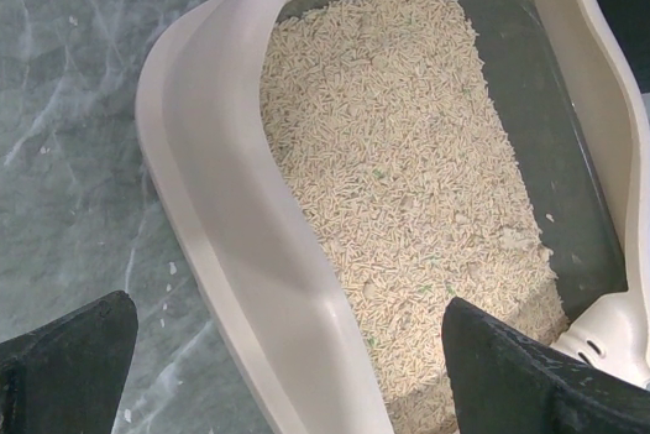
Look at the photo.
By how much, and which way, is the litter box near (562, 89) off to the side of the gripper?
17.4 centimeters right.
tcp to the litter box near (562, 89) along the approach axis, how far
Approx. 22.4 centimeters.
